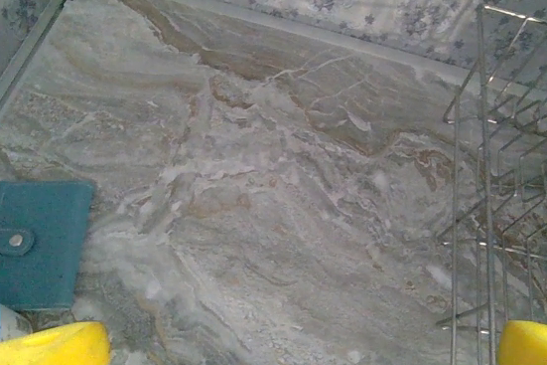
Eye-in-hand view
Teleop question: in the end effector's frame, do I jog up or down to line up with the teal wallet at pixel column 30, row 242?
Down.
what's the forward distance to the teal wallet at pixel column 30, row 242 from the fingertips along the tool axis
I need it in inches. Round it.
7 in.
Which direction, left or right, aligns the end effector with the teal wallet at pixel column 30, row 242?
Left.
